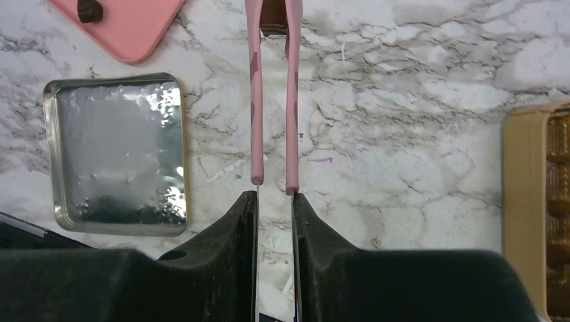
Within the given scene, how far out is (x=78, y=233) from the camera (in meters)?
0.375

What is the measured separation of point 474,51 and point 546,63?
0.200 feet

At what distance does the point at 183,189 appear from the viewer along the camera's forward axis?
33.9cm

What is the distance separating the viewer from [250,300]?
0.350 feet

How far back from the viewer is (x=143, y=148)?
34.3 cm

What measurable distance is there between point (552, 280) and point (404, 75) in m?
0.236

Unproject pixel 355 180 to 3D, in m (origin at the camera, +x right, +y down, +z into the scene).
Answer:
(0.073, 0.020, 0.303)

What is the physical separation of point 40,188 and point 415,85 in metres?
0.470

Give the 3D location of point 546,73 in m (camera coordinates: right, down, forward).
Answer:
(0.237, -0.080, 0.262)

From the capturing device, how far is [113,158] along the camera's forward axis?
0.352 meters

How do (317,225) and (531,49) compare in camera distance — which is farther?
(531,49)

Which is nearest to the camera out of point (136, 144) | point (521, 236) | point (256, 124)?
point (256, 124)

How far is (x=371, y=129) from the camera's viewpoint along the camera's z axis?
0.295m

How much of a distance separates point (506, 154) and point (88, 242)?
0.482 metres

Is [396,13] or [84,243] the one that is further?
[84,243]

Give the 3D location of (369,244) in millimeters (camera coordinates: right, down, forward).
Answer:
(89, 88, 307)

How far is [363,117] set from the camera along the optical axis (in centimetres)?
29.6

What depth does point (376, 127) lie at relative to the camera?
29.4 centimetres

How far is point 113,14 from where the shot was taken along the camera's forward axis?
335 mm

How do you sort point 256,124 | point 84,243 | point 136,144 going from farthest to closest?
point 84,243 > point 136,144 > point 256,124

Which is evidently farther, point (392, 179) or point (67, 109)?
point (67, 109)

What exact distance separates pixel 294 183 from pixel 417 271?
10.0 centimetres
